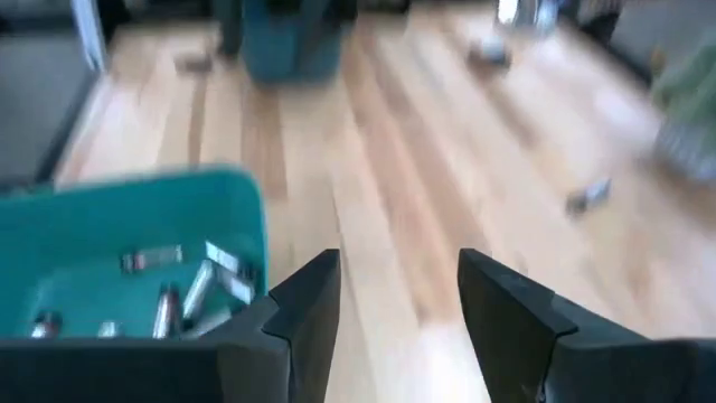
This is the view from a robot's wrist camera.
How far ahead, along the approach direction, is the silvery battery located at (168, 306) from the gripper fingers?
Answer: 12.9 centimetres.
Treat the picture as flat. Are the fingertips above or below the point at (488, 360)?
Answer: Above.
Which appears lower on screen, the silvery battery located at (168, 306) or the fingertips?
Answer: The silvery battery located at (168, 306).
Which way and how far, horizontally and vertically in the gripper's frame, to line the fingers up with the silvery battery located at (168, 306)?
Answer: 15.8 centimetres to the left, 11.2 centimetres down.
